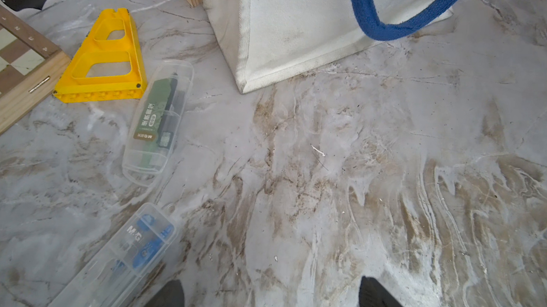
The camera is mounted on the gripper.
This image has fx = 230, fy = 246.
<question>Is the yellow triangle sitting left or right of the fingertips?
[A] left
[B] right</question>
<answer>[A] left</answer>
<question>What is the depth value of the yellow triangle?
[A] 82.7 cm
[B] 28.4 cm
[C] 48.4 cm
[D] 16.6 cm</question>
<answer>[B] 28.4 cm</answer>
